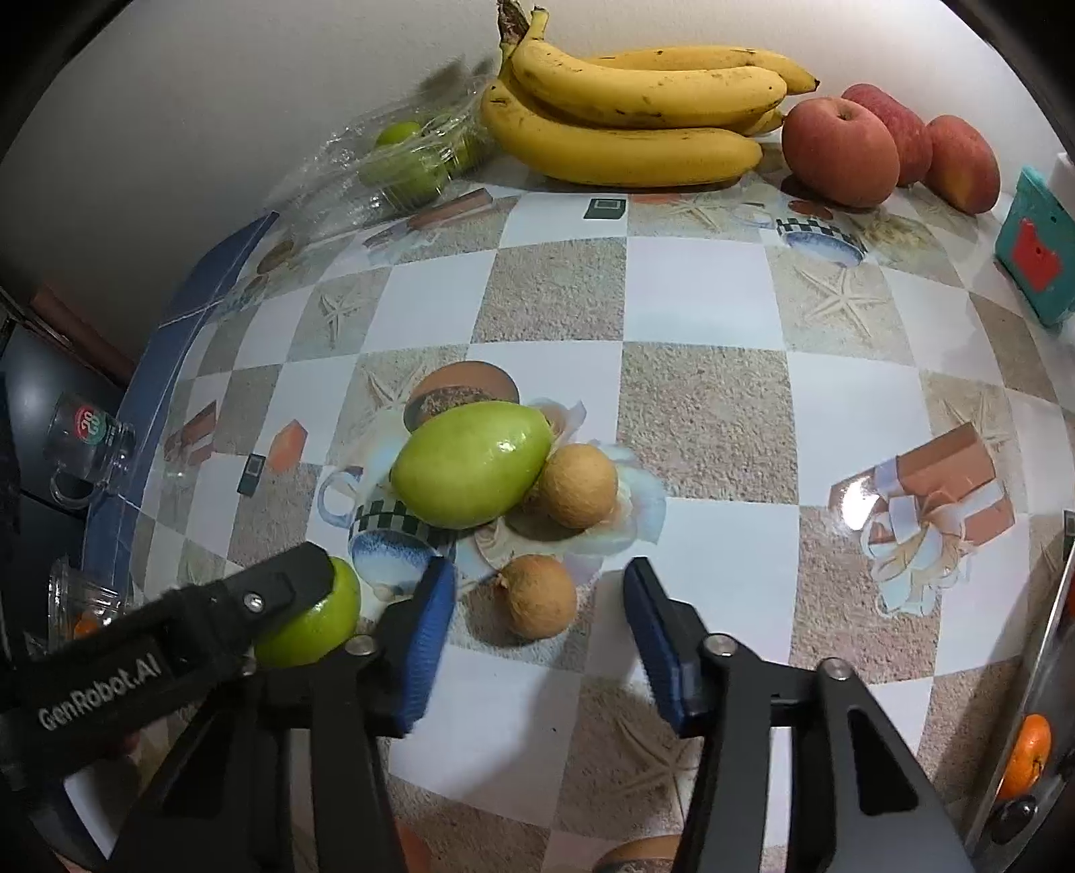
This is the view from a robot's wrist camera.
Prompt: Exceeds 1.8 inches in width: the small round brown fruit @ 539,589?
Response: nope

Prompt: Report the depth value at the small round brown fruit @ 539,589.
Response: 4.5 inches

